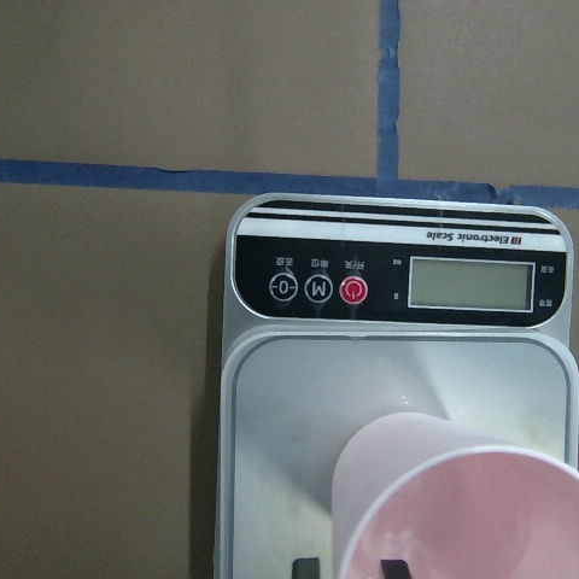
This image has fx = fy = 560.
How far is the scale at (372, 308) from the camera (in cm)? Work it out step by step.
True size ~ 14.3 cm
Opposite edges: (222, 385), (578, 397)
Apparent size = sqrt((578 - 222)**2 + (397 - 385)**2) = 356 px
Depth = focal length * true size / apparent size = 560 * 14.3 / 356 = 22.5 cm
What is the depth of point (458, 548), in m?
0.20
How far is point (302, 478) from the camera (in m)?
0.22
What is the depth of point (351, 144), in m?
0.25
